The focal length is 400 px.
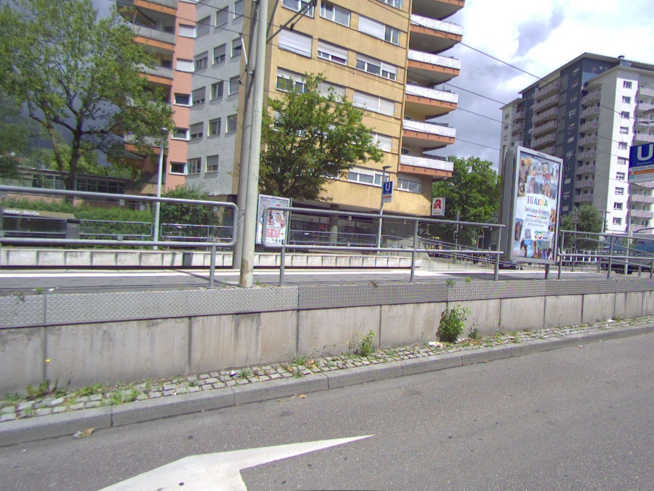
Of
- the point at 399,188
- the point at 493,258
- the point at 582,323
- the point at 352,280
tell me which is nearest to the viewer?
the point at 352,280

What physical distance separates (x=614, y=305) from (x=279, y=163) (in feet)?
63.7

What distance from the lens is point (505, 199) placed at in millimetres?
6647

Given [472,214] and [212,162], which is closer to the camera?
[212,162]

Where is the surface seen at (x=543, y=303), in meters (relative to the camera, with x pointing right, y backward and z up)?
(3.87, -7.02, -1.00)

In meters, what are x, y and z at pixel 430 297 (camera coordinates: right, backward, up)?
(1.49, -5.71, -0.72)

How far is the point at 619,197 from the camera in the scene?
2936 inches

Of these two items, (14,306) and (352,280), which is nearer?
(14,306)

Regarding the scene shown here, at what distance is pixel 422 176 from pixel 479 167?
1169 cm

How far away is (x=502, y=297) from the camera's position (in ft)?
21.4

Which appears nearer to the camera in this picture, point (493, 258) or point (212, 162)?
point (493, 258)

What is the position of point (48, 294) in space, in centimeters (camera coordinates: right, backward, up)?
(-242, -360, -41)

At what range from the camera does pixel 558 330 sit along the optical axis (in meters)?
6.74

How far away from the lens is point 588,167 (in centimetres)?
7753

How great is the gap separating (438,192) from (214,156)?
21.8 meters

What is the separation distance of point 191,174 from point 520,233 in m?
30.7

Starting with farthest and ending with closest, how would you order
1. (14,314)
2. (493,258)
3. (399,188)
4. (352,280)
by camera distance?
(399,188), (493,258), (352,280), (14,314)

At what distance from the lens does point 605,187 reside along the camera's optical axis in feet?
243

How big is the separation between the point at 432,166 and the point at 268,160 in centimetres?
1386

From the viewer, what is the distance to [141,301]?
3.94m

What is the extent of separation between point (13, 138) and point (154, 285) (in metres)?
32.1

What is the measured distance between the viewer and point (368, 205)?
32323mm

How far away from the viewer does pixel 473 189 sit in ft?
135
